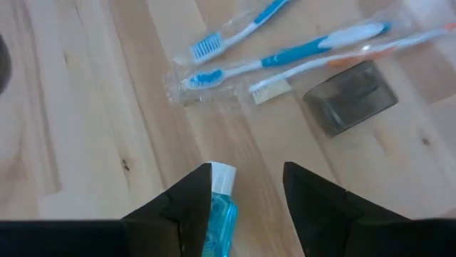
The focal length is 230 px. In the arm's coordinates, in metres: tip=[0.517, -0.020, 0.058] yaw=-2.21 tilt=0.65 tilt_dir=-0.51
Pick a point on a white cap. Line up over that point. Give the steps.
White cap: at (224, 171)
Spot straight below the gripper: (251, 182)
Offset right in the picture ≈ -0.020 m
Offset up in the picture ≈ 0.007 m
Picture right, in the arm's axes = (cos(yaw), sin(yaw)) = (cos(-2.21), sin(-2.21)) = (-0.597, -0.803)
Picture up, in the arm's axes = (-sin(yaw), cos(yaw)) = (0.803, -0.597)
Move = offset right * picture right + offset up * picture up = -0.020 * (-0.597, -0.803) + 0.007 * (0.803, -0.597) = (0.018, 0.012) m
Goal = tip + move = (0.517, -0.020) + (0.018, 0.012) = (0.535, -0.008) m
Length of the move = sqrt(0.018^2 + 0.012^2) = 0.022 m
Lined up before moving (within 0.02 m)? 0.022 >= 0.02, so no
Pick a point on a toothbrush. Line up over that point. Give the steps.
Toothbrush: at (347, 36)
Spot straight below the gripper: (251, 182)
Offset right in the picture ≈ 0.085 m
Offset up in the picture ≈ 0.122 m
Picture right, in the arm's axes = (cos(yaw), sin(yaw)) = (cos(-2.21), sin(-2.21)) = (-0.597, -0.803)
Picture up, in the arm's axes = (-sin(yaw), cos(yaw)) = (0.803, -0.597)
Move = offset right * picture right + offset up * picture up = 0.085 * (-0.597, -0.803) + 0.122 * (0.803, -0.597) = (0.047, -0.141) m
Goal = tip + move = (0.517, -0.020) + (0.047, -0.141) = (0.564, -0.161) m
Length of the move = sqrt(0.047^2 + (-0.141)^2) = 0.149 m
Lined up before moving (within 0.02 m)? 0.149 >= 0.02, so no
